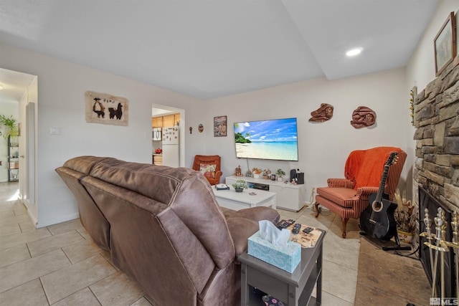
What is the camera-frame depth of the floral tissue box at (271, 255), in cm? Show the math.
Edges: (248, 239), (300, 261)
Real span across the view ~ 26.0 cm
Apparent span = sqrt((300 - 248)**2 + (261 - 239)**2) = 56 px
Focal length ~ 190 px
Distance = focal length * real span / apparent span = 190 * 26.0 / 56 = 88.2 cm
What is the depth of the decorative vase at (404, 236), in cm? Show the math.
Edges: (398, 236), (412, 236)
Real span across the view ~ 16.1 cm
Apparent span = 412 - 398 = 14 px
Distance = focal length * real span / apparent span = 190 * 16.1 / 14 = 218.5 cm
